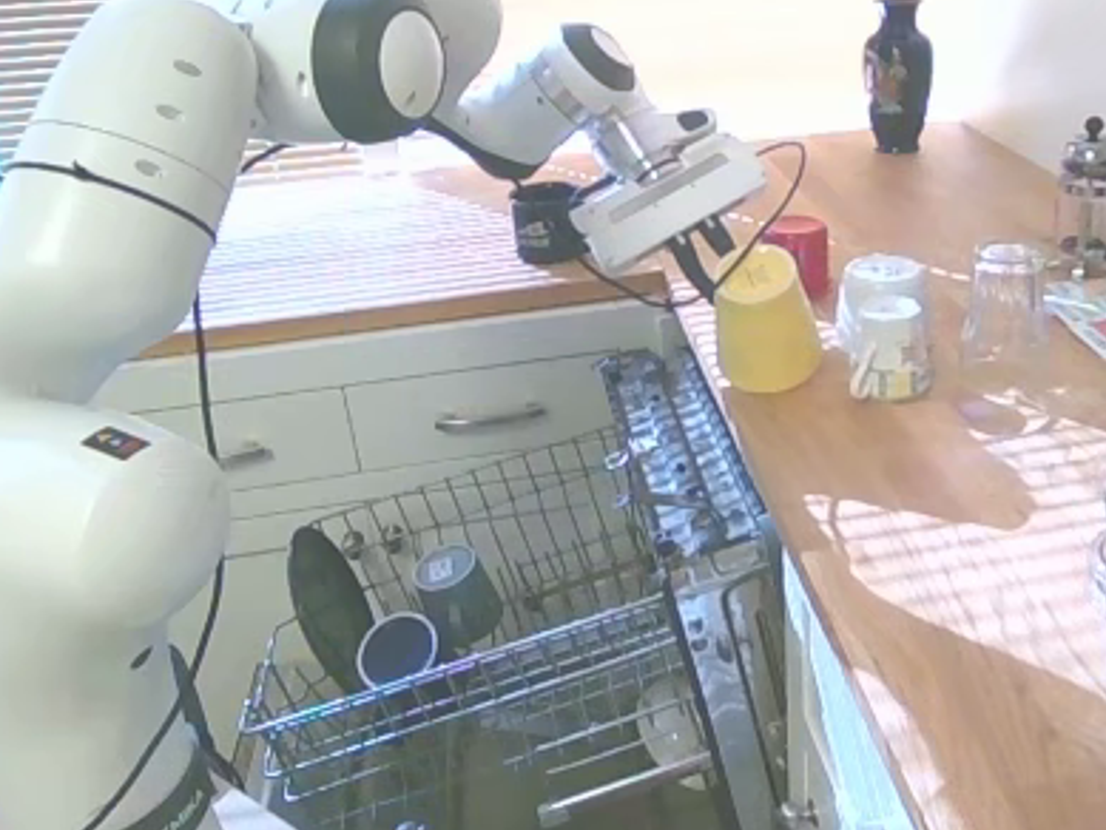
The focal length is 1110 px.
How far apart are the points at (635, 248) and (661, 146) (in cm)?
10.9
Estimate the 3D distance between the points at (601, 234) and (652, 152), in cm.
9.9
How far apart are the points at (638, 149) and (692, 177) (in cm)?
6.5
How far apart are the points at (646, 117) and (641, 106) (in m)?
0.01
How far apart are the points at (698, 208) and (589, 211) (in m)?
0.11
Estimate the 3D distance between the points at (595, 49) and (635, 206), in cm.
16.5
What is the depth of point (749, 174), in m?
1.16
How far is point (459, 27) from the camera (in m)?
0.85
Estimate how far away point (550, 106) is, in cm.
106.8
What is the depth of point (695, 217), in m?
1.14
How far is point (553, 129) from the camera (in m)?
1.08
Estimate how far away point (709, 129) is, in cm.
115.6
